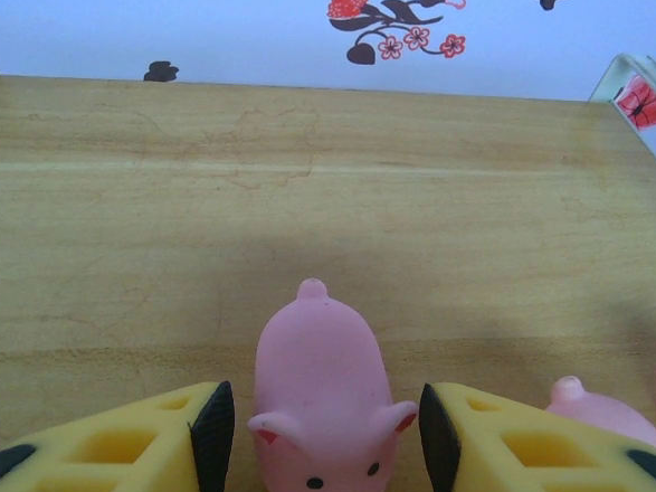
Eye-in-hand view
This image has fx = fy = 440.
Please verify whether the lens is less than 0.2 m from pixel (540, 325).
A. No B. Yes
B
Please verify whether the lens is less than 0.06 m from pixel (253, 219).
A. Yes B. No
B
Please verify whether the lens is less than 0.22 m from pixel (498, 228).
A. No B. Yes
B
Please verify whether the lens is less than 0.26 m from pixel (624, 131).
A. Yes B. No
A
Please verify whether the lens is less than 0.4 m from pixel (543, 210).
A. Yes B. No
A
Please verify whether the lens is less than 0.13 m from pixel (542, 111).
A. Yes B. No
B
